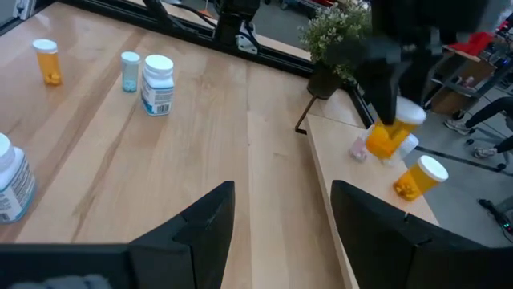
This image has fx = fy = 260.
Input: Turning the camera which way, left or right, would succeed in moving the small orange pill bottle at (x=45, y=46) toward the centre of the frame?
(1) left
(2) right
Output: 1
Input: In image coordinates where x increases rightward, what sign, negative or positive, does the horizontal displacement from the orange medicine bottle at (x=387, y=136) to the small orange pill bottle at (x=45, y=46) have?
(1) positive
(2) negative
Output: 2
